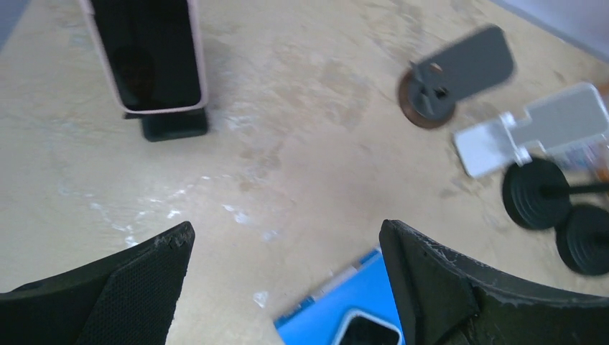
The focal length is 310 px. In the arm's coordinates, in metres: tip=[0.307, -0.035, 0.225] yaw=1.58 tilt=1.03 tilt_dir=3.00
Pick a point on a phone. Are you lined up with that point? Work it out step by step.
Phone: at (144, 30)
Where the gripper would land if it went straight down: (255, 230)
Offset right in the image ~ -0.101 m
Offset up in the image ~ 0.150 m
Image right, in the arm's axes = (cos(yaw), sin(yaw)) = (cos(1.58), sin(1.58)) = (-0.009, 1.000)
Image up, in the arm's axes = (-sin(yaw), cos(yaw)) = (-1.000, -0.009)
Move = offset right * image right + offset up * image up = -0.101 * (-0.009, 1.000) + 0.150 * (-1.000, -0.009) = (-0.149, -0.102) m
New position = tip + move = (0.307, -0.035) + (-0.149, -0.102) = (0.158, -0.137) m
Length of the move = sqrt((-0.149)**2 + (-0.102)**2) = 0.181 m
Lined up (within 0.02 m)? 0.181 >= 0.02, so no
